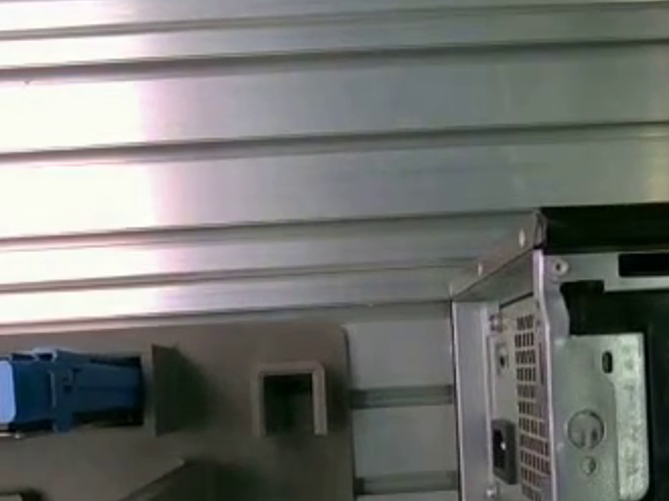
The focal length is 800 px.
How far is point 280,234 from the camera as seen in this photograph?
376 millimetres

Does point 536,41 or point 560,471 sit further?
point 536,41

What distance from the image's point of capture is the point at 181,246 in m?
0.376

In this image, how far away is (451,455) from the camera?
14.17 inches

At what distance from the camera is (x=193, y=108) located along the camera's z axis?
0.385 meters

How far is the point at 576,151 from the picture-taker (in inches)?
15.01

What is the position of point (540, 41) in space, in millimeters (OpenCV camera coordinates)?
(97, -98, 389)

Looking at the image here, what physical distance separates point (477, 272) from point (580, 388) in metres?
0.099

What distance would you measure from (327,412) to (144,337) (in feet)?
0.295

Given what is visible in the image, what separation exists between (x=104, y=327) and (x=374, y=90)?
0.167 metres

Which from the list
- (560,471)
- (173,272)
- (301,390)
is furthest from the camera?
(173,272)

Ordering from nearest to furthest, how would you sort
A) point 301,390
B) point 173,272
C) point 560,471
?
point 560,471 < point 301,390 < point 173,272

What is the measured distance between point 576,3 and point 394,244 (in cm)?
14.4

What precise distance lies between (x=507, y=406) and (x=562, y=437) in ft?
0.398

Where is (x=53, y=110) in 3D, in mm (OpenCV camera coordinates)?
(-130, -64, 385)

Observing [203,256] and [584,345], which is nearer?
[584,345]

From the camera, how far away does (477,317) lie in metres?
0.357

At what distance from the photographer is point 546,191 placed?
1.242ft

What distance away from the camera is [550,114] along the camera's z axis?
0.384 metres

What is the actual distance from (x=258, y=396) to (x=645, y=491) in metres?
0.166

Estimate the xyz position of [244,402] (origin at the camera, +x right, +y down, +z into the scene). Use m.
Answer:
(-0.041, 0.069, 0.359)

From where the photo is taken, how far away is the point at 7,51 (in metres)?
0.390
